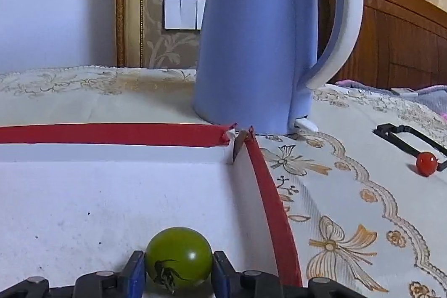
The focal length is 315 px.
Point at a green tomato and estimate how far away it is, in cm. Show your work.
Location: (178, 258)
Edges: (172, 227), (184, 289)
Apparent size = √((184 − 172)² + (289 − 227)²) = 63 px
Actual size ≈ 2.7 cm
Depth = focal length × actual size ÷ apparent size = 315 × 2.7 ÷ 63 = 13.5 cm
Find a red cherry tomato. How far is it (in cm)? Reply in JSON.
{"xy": [427, 163], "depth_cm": 26.5}
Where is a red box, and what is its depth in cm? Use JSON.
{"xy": [270, 194], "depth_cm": 18.4}
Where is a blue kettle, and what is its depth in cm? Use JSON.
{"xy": [270, 30], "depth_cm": 27.3}
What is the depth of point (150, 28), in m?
0.751
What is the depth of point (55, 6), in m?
0.733
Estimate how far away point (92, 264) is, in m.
0.171
